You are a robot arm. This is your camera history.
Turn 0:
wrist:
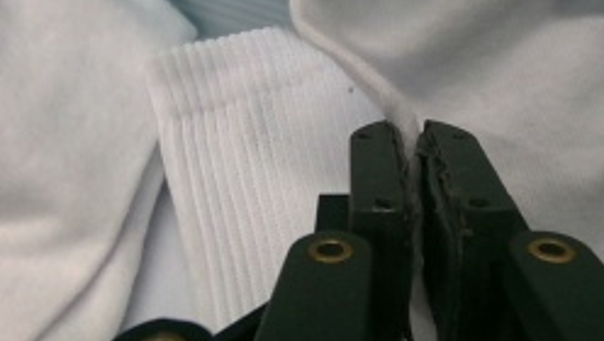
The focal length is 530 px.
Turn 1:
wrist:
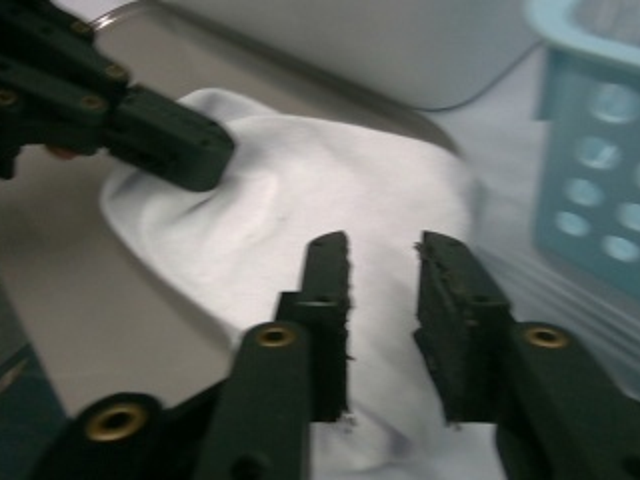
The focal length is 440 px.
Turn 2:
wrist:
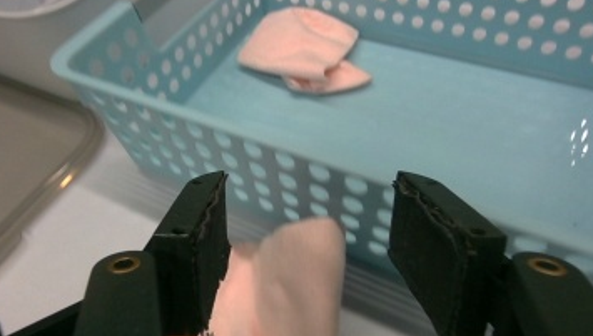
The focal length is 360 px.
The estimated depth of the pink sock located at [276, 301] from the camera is 14 centimetres.
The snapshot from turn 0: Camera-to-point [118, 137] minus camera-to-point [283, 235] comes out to 3 centimetres.
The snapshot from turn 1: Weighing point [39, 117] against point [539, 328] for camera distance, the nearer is point [539, 328].
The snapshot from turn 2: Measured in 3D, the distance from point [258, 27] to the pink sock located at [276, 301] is 23 centimetres.
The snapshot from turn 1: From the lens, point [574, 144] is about 11 centimetres away.
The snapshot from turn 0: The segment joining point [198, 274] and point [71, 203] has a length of 5 centimetres.
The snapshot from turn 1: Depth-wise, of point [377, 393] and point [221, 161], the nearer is point [377, 393].
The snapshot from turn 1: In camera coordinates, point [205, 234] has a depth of 16 centimetres.
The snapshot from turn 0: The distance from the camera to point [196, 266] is 13 centimetres.
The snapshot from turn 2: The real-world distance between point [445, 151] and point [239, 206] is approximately 13 centimetres.
